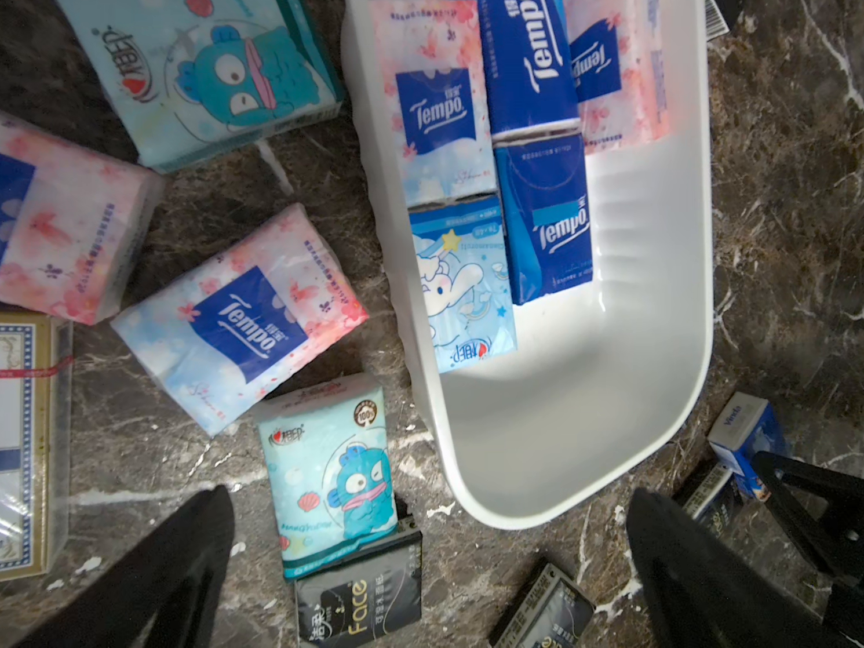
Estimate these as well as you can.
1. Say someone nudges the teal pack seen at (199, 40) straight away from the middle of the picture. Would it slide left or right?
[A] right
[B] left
B
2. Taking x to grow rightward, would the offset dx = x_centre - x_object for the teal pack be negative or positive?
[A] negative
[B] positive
B
